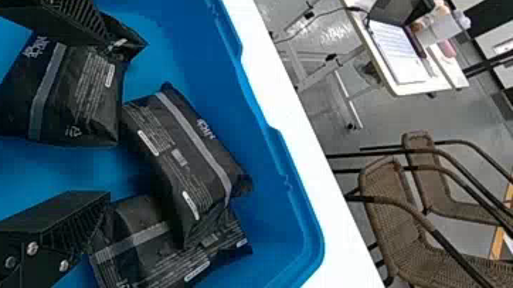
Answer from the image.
Measured along its longest side, the black package at <200, 178> is about 4.5 inches.
